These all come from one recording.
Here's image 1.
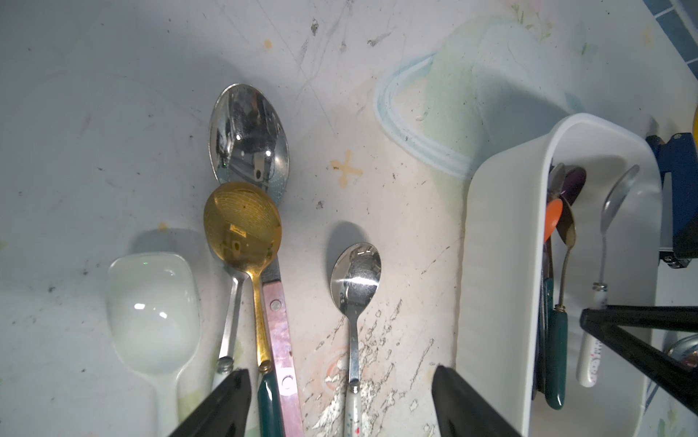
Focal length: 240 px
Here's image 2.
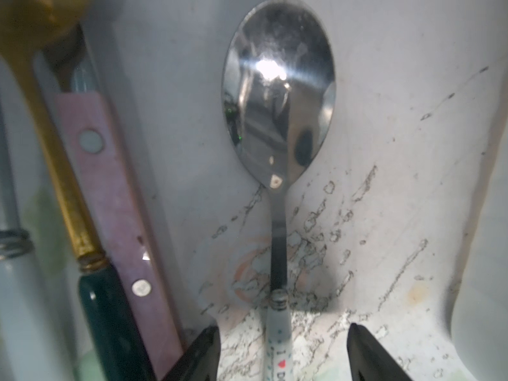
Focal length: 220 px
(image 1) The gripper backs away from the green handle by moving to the left.
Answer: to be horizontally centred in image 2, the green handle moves right.
